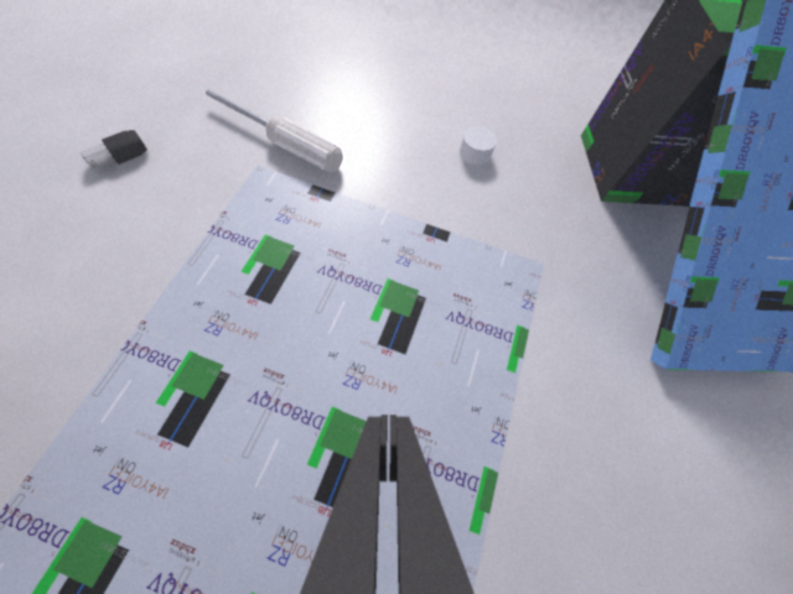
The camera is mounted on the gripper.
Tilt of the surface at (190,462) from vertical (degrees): 90
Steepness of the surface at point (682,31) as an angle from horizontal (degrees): 90
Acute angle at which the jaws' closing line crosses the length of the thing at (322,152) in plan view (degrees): 31
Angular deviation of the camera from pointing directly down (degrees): 27
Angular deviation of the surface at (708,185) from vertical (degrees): 0
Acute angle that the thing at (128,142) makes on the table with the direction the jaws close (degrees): 39
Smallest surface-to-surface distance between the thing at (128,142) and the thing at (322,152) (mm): 57
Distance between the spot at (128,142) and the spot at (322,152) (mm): 129
